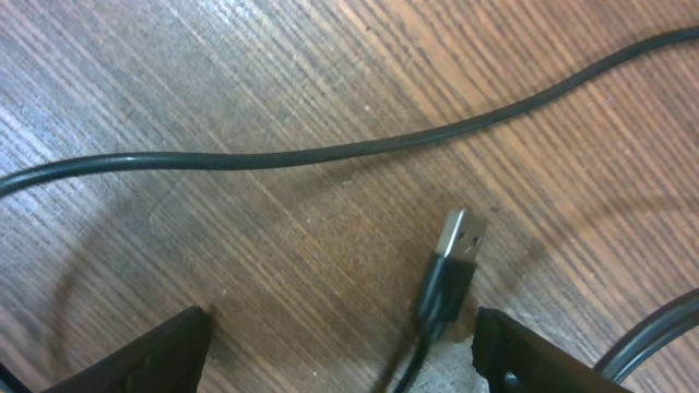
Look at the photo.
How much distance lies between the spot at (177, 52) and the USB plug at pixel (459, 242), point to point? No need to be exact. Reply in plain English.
About 9 centimeters, straight-line.

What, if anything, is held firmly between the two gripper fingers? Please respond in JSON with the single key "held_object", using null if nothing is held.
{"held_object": null}

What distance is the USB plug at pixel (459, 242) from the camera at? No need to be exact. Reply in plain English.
Looks like 10 centimeters.

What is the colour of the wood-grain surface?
Brown

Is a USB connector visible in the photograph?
Yes, one is visible.

